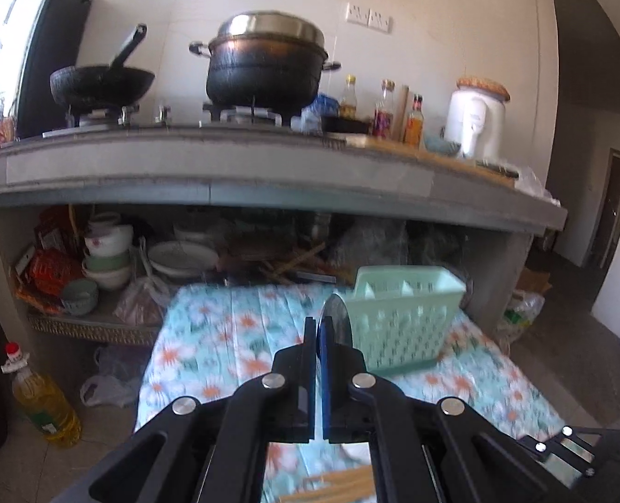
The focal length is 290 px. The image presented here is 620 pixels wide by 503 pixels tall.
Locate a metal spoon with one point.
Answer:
[337,320]

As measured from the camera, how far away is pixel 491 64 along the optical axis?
0.943m

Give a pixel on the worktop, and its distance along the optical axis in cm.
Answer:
[206,332], 39.8 cm

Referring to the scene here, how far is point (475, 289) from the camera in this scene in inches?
31.07

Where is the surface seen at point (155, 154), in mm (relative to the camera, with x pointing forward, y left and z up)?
(355, 226, 142)

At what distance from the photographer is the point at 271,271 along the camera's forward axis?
71.5cm

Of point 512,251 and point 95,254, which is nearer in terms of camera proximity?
point 95,254

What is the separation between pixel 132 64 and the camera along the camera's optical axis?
690 mm

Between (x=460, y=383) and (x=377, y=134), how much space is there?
755mm

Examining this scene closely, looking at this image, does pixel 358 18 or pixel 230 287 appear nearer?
pixel 230 287

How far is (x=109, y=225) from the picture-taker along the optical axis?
30.35 inches

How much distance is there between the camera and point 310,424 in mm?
67

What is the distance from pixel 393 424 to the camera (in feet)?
0.192

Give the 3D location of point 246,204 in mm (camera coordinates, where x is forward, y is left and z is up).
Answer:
(472, 108, 80)

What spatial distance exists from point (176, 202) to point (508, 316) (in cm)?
112.2

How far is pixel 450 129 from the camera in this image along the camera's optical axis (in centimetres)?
89.4

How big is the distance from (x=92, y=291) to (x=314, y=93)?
724 mm

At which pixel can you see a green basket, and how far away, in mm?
[403, 318], 336 mm

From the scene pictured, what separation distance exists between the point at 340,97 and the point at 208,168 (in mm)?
706

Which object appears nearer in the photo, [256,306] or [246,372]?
[246,372]
